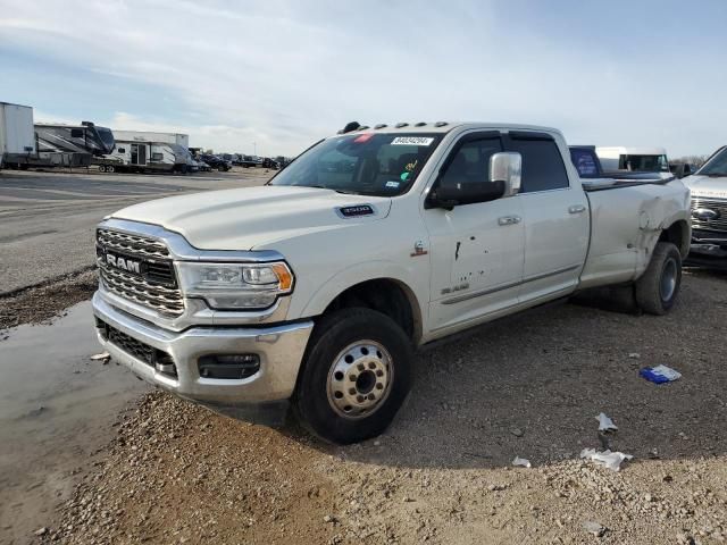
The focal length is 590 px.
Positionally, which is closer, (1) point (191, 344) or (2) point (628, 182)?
(1) point (191, 344)

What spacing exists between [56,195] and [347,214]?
19.7 metres

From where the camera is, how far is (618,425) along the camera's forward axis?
3795 mm

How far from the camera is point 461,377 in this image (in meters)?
4.55

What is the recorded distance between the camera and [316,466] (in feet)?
10.9

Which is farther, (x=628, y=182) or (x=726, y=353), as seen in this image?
(x=628, y=182)

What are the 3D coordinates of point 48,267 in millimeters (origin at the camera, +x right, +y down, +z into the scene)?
(-4259, -69, 7965)

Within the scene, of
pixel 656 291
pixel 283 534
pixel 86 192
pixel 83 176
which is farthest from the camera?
pixel 83 176

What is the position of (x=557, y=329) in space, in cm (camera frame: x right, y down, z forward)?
(189, 56, 577)

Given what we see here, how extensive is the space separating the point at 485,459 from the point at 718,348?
122 inches

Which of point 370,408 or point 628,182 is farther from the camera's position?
point 628,182

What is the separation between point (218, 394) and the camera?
304cm

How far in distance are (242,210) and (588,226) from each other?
10.7 feet

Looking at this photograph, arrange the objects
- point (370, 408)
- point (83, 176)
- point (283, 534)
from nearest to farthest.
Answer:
point (283, 534), point (370, 408), point (83, 176)

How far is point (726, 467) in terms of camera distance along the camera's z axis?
3271mm

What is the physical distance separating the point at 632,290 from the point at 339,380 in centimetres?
410

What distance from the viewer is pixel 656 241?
20.0 ft

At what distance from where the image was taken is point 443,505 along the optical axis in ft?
9.71

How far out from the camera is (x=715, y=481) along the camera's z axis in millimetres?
3131

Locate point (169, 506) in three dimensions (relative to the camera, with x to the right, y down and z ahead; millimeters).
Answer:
(-968, 1173, 2947)

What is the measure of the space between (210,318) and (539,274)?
2800 mm

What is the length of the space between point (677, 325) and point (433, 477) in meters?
3.94

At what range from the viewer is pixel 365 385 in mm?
3463
